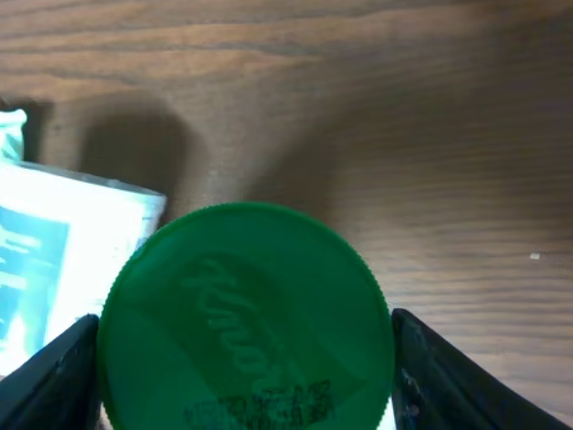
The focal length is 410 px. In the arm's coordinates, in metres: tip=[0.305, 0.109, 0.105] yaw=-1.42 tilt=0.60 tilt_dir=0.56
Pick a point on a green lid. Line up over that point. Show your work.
Green lid: at (245, 341)
Where the gripper would land: (238, 350)
Offset right in the image ≈ 0.005 m
Offset up in the image ≈ 0.005 m
Image right, in the arm's axes = (cos(yaw), sin(yaw)) = (cos(-1.42), sin(-1.42)) = (0.150, -0.989)
Image up, in the arm's axes = (-sin(yaw), cos(yaw)) = (0.989, 0.150)
Move = offset right * image right + offset up * image up = 0.005 * (0.150, -0.989) + 0.005 * (0.989, 0.150) = (0.006, -0.004) m
Target = tip + move = (0.305, 0.109) + (0.006, -0.004) = (0.311, 0.105) m
Distance to move = sqrt(0.006^2 + (-0.004)^2) = 0.007 m
Lined up before the move (within 0.02 m)? 0.007 < 0.02, so yes
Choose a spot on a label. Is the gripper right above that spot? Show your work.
Label: at (22, 246)
Where the gripper would land: (238, 350)
Offset right in the image ≈ -0.099 m
Offset up in the image ≈ 0.024 m
Image right, in the arm's axes = (cos(yaw), sin(yaw)) = (cos(-1.42), sin(-1.42)) = (0.150, -0.989)
Image up, in the arm's axes = (-sin(yaw), cos(yaw)) = (0.989, 0.150)
Move = offset right * image right + offset up * image up = -0.099 * (0.150, -0.989) + 0.024 * (0.989, 0.150) = (0.009, 0.102) m
Target = tip + move = (0.305, 0.109) + (0.009, 0.102) = (0.314, 0.211) m
Distance to move = sqrt(0.009^2 + 0.102^2) = 0.102 m
Lined up (within 0.02 m)? 0.102 >= 0.02, so no
